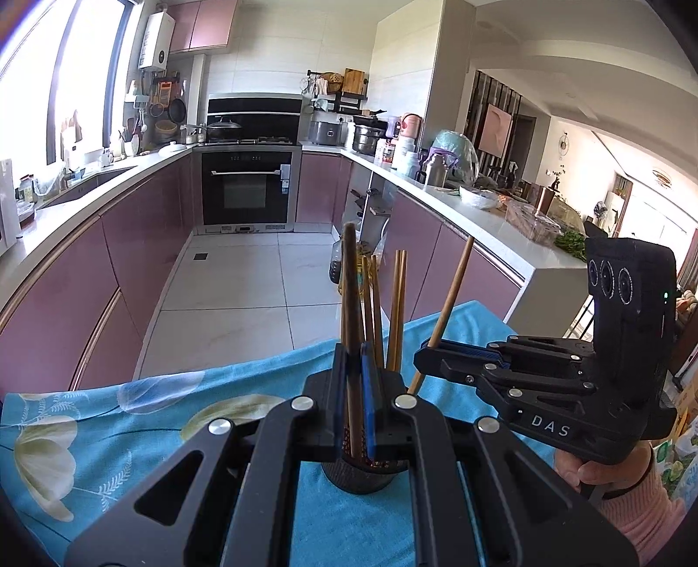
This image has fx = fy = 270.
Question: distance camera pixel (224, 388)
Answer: 0.28 meters

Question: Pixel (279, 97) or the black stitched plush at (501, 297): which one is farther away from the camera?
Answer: not visible

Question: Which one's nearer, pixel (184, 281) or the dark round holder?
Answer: the dark round holder

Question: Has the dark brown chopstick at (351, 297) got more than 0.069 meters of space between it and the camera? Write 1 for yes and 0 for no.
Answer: 1

